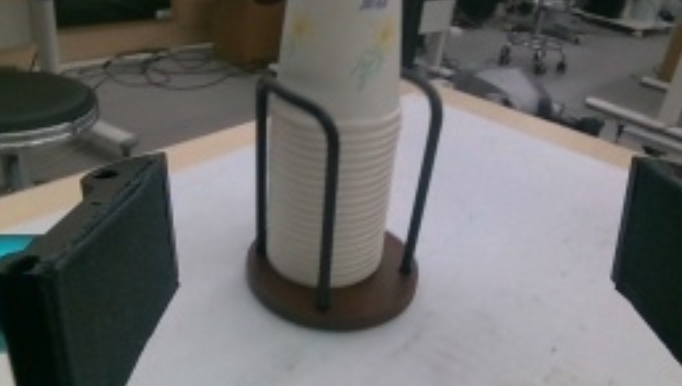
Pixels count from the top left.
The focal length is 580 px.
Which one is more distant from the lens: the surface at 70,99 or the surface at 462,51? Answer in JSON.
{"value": "surface at 462,51"}
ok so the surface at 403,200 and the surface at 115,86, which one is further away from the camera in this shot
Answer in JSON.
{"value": "surface at 115,86"}
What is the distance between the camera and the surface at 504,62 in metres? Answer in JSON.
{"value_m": 3.2}
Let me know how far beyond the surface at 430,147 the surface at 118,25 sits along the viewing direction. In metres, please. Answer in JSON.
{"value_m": 2.3}
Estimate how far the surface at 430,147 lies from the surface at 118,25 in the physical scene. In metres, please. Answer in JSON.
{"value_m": 2.6}
